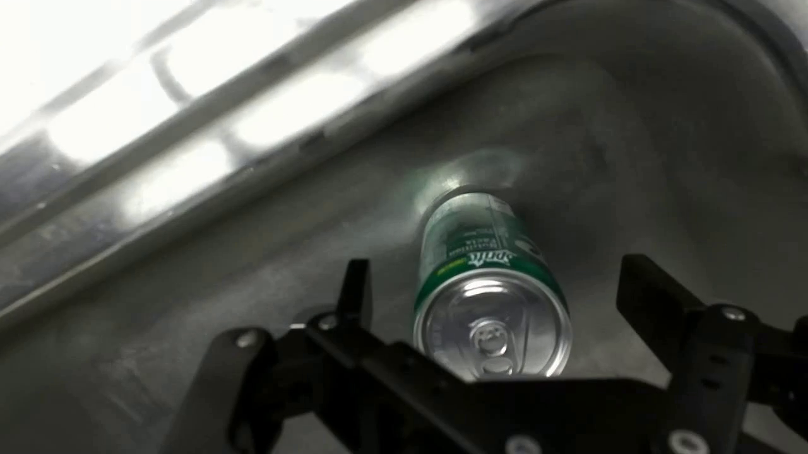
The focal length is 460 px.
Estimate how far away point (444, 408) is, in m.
0.08
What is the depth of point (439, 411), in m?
0.08
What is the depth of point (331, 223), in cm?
24.4
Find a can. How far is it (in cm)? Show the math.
Pixel: (492, 328)
Edge pixels: (419, 286), (559, 286)
Size in the image = 559 - 419 = 140 px
Physical size ≈ 4.9 cm
Distance = focal length · physical size / size in the image = 460 · 4.9 / 140 = 16.1 cm
